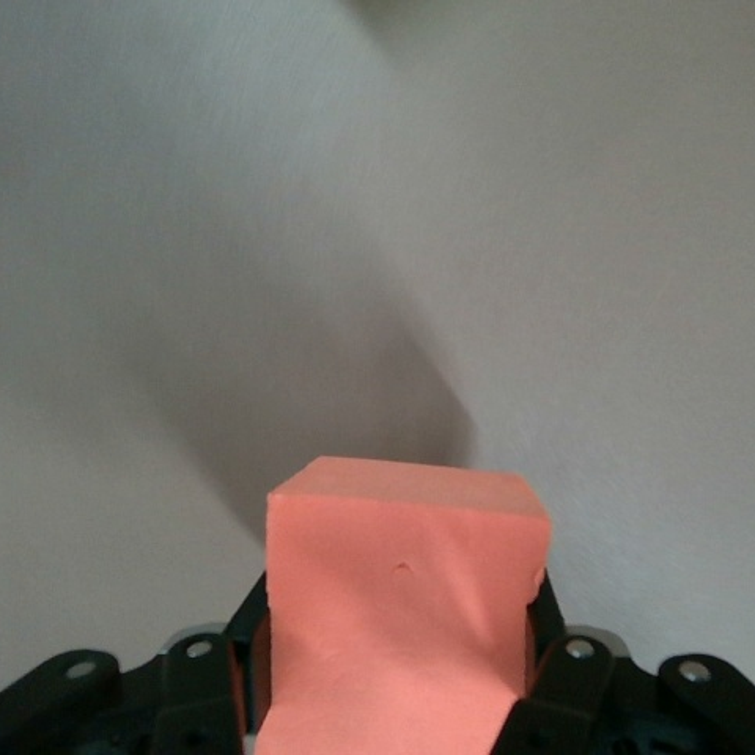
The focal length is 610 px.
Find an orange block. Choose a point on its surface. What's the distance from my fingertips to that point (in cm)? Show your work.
Where the fingertips would meet: at (405, 614), depth ≈ 16.4 cm
Orange block: at (405, 567), depth ≈ 12.4 cm
Ahead = object depth - fingertip depth = 12.4 - 16.4 = -4.0 cm
Right of the fingertips ≈ 0.2 cm
Down from the fingertips ≈ -2.5 cm
Straight-line distance = sqrt(ahead^2 + right^2 + down^2) = sqrt((-4.0)^2 + 0.2^2 + (-2.5)^2) = 4.7 cm
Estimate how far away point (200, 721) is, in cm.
8.8
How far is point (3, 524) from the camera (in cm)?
20.2
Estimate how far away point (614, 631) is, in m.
0.23
